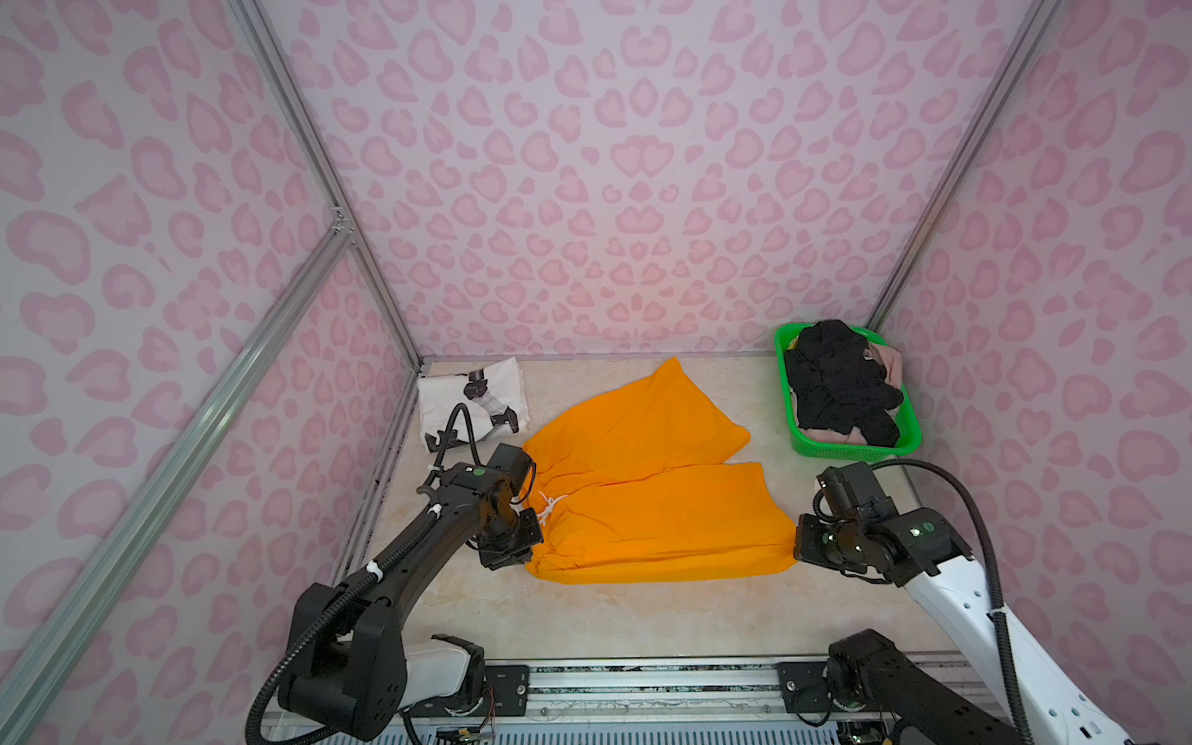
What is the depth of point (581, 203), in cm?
95.4
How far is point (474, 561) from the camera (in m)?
0.887
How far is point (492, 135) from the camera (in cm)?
85.6
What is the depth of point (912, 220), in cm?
98.2
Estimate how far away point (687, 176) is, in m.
0.920
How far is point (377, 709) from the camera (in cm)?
41.7
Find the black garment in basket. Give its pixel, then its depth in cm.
(838, 388), 102.0 cm
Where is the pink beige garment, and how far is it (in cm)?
(891, 360), 105.5 cm
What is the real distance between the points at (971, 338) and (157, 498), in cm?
129.0
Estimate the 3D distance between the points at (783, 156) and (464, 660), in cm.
101.0
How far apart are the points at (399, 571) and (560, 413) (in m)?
0.663
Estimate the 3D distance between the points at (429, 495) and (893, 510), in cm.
56.5
